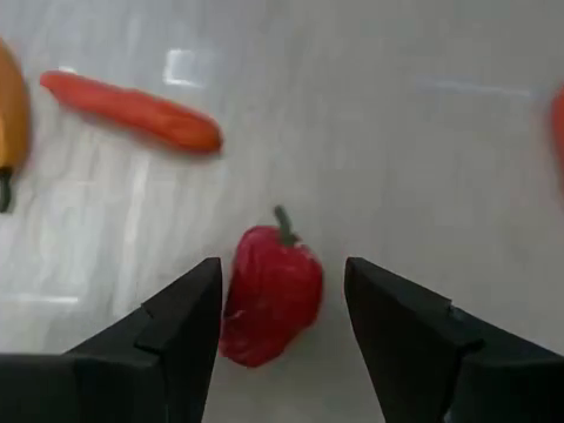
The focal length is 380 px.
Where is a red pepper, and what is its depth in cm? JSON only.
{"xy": [274, 299], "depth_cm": 10.3}
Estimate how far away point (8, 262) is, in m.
0.114
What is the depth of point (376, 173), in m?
0.132
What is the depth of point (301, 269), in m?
0.104
